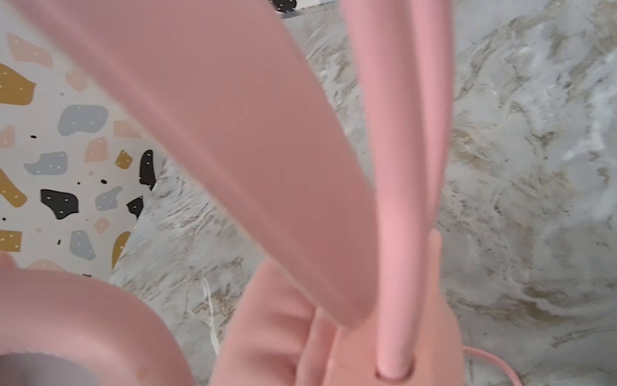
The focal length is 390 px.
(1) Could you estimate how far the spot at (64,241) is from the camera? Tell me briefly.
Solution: Looks like 49.8 cm.
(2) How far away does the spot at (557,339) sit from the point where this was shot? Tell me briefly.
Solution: 20.7 cm from the camera.
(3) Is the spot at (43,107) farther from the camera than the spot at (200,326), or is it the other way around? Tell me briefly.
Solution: The spot at (43,107) lies farther out.
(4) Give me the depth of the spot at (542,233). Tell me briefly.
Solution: The depth is 24.1 cm.
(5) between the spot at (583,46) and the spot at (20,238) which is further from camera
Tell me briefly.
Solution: Probably the spot at (20,238).
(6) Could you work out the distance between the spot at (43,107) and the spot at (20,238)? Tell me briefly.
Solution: About 14.3 cm apart.
